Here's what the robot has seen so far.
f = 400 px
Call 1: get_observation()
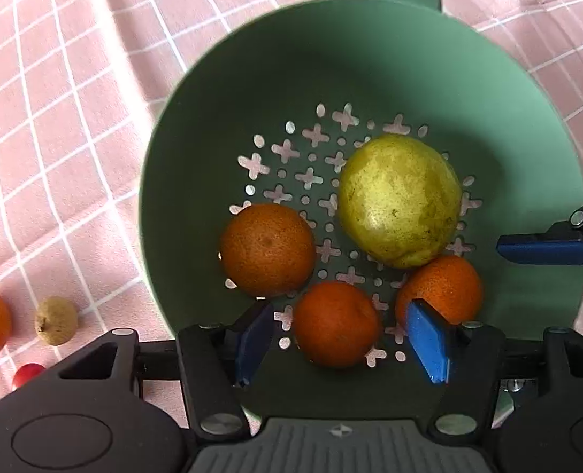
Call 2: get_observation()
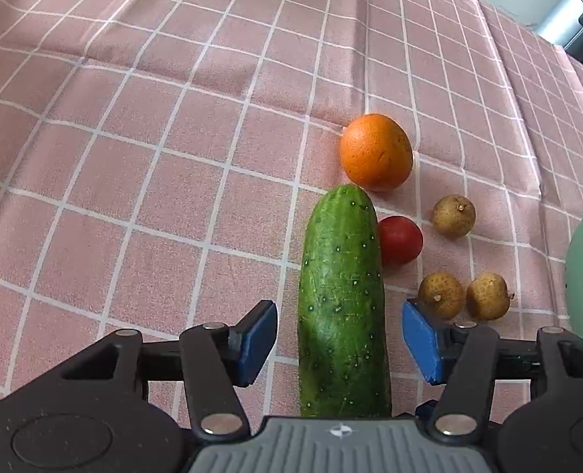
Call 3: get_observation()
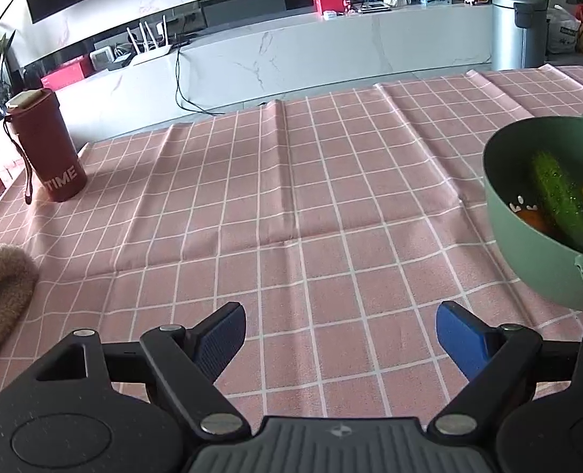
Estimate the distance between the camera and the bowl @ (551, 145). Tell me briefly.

Close to 30.4 cm.

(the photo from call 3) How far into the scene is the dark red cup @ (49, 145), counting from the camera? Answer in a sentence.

It's roughly 47.4 cm from the lens.

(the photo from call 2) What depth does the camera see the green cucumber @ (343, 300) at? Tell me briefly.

Close to 14.4 cm.

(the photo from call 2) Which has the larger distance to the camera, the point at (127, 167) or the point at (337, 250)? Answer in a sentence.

The more distant is the point at (127, 167).

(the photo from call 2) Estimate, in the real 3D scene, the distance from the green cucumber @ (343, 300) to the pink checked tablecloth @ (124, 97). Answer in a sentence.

I'd say 17.0 cm.

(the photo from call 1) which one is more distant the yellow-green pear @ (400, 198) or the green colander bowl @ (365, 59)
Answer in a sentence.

My answer is the green colander bowl.

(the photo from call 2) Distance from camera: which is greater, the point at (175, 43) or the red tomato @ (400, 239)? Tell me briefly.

Probably the point at (175, 43).

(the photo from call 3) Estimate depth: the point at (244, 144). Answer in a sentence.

That's 52.6 cm.

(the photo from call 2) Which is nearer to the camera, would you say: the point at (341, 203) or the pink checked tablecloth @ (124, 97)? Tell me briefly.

the point at (341, 203)

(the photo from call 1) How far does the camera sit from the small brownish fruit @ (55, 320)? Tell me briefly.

18.6 cm.

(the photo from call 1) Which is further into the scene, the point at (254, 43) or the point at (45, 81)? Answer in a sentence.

It would be the point at (45, 81).

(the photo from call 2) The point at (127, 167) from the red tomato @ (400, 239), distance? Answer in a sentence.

I get 14.4 cm.

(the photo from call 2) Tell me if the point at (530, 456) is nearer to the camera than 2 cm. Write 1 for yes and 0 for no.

0

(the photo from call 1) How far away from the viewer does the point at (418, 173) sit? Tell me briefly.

16.6 cm from the camera.

